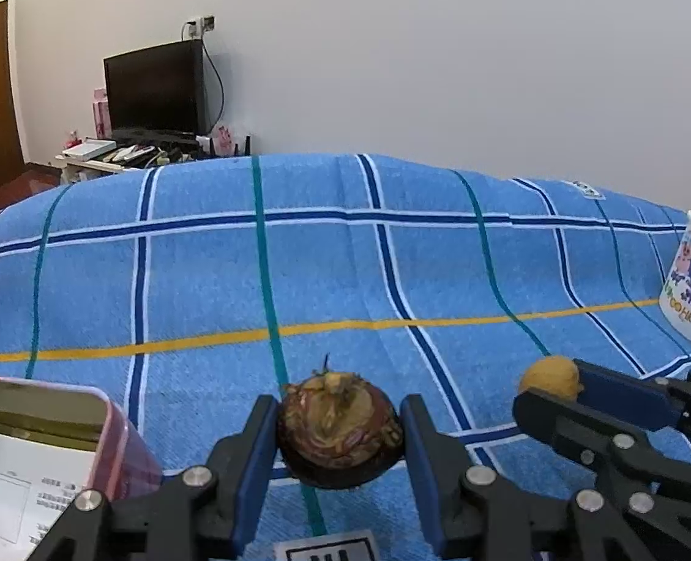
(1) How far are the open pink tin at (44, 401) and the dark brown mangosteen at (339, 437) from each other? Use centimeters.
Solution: 12.2 cm
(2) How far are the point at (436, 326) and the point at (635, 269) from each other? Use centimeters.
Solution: 24.1 cm
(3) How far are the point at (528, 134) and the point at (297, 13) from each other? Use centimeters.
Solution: 91.4 cm
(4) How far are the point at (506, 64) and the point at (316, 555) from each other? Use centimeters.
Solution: 123.2 cm
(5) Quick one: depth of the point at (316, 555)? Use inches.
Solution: 4.2 in
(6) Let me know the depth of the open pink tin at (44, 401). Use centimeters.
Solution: 10.9 cm
